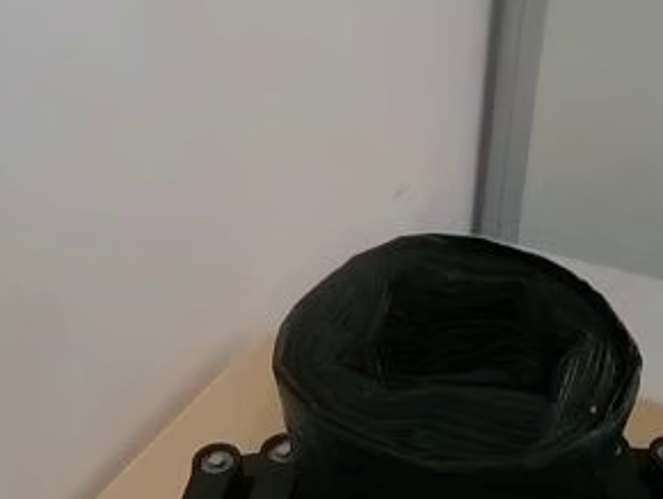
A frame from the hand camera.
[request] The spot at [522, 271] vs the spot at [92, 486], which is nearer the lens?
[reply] spot at [522, 271]
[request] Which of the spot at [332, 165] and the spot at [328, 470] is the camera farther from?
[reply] spot at [332, 165]
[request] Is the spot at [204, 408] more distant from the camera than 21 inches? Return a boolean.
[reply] false
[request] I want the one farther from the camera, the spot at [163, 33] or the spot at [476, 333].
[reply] spot at [163, 33]
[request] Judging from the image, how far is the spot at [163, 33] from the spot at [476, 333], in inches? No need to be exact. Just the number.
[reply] 9
